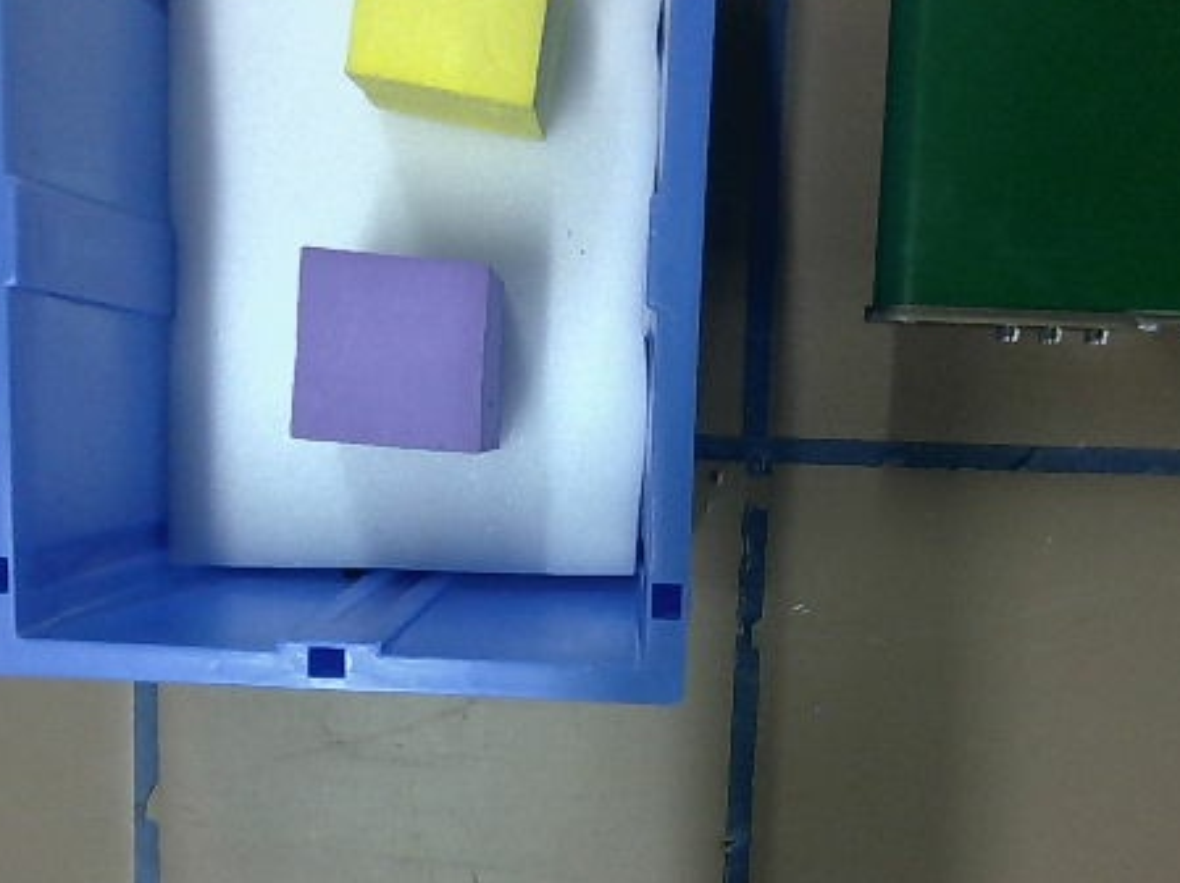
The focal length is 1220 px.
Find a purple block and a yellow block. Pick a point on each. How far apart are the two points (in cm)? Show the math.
Purple block: pixel (398, 353), depth ≈ 37.7 cm
Yellow block: pixel (450, 22), depth ≈ 36.7 cm
Gap in the image plane ≈ 10.0 cm
Depth gap = 37.7 − 36.7 = 1.0 cm
Straight-line distance = √(gap in the image plane² + depth gap²) = √(10.0² + 1.0²) = 10.0 cm
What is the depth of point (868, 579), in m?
0.468
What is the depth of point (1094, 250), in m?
0.382
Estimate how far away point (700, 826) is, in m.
0.484
